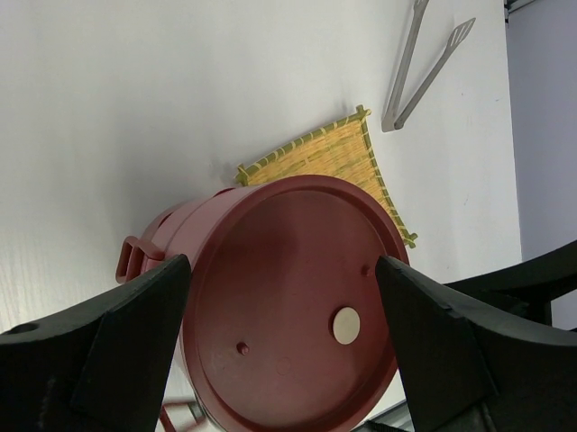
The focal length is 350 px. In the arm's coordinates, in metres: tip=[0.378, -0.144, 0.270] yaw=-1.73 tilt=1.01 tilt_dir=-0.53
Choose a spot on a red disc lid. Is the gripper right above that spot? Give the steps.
Red disc lid: pixel (287, 261)
Spot straight below the gripper: (252, 259)
Error right in the image ≈ 0.021 m
Error up in the image ≈ -0.002 m
Image right, in the arm's axes = (cos(yaw), sin(yaw)) = (cos(-1.73), sin(-1.73)) = (-0.159, -0.987)
Image up, in the arm's axes = (-sin(yaw), cos(yaw)) = (0.987, -0.159)
Move = error right × image right + error up × image up = 0.021 × (-0.159, -0.987) + (-0.002) × (0.987, -0.159) = (-0.005, -0.020) m
New position = tip + move = (0.378, -0.144) + (-0.005, -0.020) = (0.373, -0.164) m
Distance to move = √((-0.005)² + (-0.020)²) = 0.021 m
Lined up (within 0.02 m)? 0.021 ≥ 0.02, so no
